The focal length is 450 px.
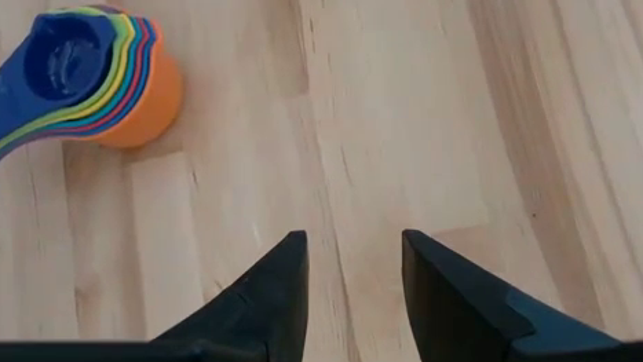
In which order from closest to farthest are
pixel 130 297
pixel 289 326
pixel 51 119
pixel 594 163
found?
pixel 289 326 < pixel 51 119 < pixel 594 163 < pixel 130 297

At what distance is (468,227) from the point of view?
0.270 m

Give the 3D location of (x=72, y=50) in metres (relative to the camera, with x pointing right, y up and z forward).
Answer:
(-0.145, 0.076, 0.255)

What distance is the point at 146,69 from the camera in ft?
0.833

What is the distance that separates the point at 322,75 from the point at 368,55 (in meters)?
0.032

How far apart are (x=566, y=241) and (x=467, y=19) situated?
5.89 inches

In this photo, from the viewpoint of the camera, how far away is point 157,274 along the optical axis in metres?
0.296

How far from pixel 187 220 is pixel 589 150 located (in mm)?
255

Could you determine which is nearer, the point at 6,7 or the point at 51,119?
the point at 51,119

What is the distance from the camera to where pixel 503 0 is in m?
0.284

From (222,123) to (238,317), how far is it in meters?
0.251

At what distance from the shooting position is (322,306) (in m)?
0.278

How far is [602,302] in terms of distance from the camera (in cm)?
25.5

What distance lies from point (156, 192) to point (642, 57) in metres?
0.319

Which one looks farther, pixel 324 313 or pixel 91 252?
pixel 91 252

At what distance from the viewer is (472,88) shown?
0.280m

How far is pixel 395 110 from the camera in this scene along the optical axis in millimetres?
285

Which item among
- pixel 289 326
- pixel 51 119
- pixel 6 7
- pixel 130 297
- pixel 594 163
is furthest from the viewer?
pixel 6 7

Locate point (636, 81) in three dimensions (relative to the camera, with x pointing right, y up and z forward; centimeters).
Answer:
(18.9, 5.9, 26.6)

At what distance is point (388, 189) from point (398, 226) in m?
0.024

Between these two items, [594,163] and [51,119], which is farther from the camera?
[594,163]

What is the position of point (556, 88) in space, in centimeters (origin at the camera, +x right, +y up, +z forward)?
(14.4, 5.7, 27.2)

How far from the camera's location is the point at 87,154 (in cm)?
31.5
